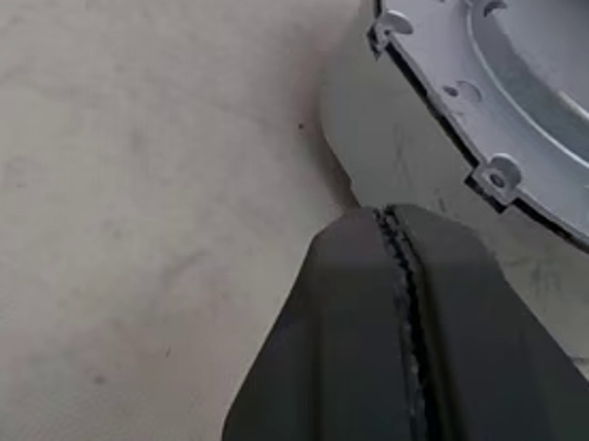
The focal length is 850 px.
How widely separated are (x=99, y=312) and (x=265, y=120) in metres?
0.06

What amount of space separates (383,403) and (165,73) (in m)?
0.12

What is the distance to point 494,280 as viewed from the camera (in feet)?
0.25

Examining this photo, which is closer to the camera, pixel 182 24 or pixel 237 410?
pixel 237 410

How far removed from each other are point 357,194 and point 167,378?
0.193 feet

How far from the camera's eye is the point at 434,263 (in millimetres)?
77

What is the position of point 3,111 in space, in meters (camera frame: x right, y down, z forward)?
(-0.051, -0.019, 0.146)

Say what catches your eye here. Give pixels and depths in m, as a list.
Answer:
- motor housing [410,124]: 0.154 m

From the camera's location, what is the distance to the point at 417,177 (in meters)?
0.16

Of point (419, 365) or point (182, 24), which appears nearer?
point (419, 365)

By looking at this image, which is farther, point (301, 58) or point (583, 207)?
point (301, 58)

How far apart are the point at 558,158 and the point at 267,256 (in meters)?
0.06

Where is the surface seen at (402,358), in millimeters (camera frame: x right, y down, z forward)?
(9, 11, 68)

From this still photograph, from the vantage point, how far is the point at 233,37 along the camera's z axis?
189mm

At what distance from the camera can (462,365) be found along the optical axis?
66mm

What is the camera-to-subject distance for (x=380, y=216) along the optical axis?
98mm

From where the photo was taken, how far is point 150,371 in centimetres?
12.9

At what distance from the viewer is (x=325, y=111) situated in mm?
175
